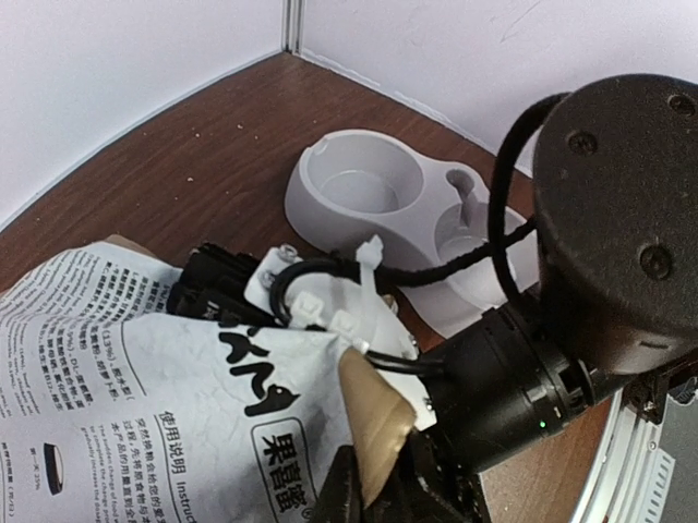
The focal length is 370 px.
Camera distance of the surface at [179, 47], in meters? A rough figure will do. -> About 0.44 m
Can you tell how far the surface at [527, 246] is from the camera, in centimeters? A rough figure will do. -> About 36 cm
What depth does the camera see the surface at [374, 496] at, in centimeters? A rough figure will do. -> About 7 cm
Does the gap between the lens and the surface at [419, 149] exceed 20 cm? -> Yep
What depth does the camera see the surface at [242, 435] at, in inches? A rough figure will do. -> About 4 in
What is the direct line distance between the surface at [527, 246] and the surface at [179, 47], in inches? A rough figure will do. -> About 22 in
